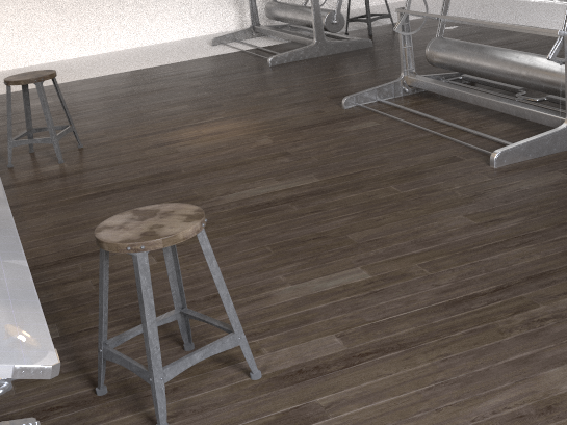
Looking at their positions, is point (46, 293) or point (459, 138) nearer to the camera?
point (46, 293)

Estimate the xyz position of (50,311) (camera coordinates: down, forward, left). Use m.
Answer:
(0.36, 3.42, 0.85)

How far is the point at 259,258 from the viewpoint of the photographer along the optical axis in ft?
12.0

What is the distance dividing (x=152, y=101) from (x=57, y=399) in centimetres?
438

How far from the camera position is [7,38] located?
945cm

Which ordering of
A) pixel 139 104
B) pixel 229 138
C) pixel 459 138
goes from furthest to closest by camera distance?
pixel 139 104 > pixel 229 138 > pixel 459 138

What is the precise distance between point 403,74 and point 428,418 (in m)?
3.83

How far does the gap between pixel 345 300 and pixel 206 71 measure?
5044mm

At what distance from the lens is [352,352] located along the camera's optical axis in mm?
2830

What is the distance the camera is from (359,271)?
11.1 ft

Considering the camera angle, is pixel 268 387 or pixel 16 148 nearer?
pixel 268 387

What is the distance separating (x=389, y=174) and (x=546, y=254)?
1265mm

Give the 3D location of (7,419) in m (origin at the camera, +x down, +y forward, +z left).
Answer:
(0.59, 2.73, 0.80)

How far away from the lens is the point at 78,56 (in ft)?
32.0

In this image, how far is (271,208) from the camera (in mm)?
4211

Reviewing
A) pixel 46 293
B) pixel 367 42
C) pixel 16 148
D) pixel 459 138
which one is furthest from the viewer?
pixel 367 42

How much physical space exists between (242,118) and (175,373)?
3.59m

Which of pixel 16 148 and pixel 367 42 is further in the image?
pixel 367 42

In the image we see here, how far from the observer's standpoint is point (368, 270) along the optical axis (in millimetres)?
3395

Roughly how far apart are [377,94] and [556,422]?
12.6 feet

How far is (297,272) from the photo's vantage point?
347cm

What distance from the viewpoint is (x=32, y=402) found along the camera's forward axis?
9.19 ft

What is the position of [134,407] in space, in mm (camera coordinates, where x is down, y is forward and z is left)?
(557, 2695, 425)
